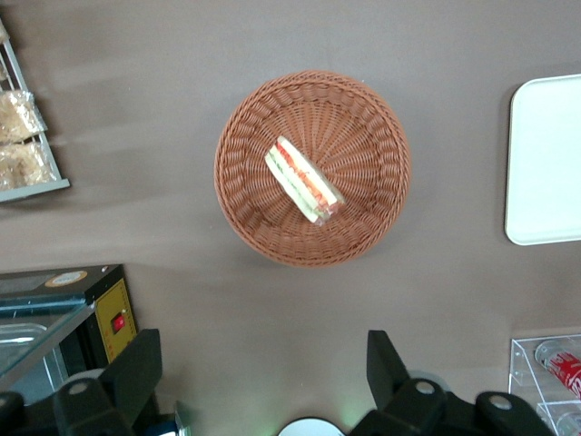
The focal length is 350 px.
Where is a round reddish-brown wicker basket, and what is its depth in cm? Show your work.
Position in the image: (240, 213)
Opposite edges: (214, 168), (409, 168)
Apparent size = 409 - 214 = 195 px
Real size: about 29.0 cm
Depth = focal length * real size / apparent size = 350 * 29.0 / 195 = 52.1 cm
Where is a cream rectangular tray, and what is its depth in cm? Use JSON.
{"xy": [546, 163], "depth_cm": 56.9}
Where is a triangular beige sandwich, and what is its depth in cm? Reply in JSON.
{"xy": [302, 179], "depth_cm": 48.7}
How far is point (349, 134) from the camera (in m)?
0.551
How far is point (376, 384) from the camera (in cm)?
13.0
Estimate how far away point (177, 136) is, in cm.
57.4
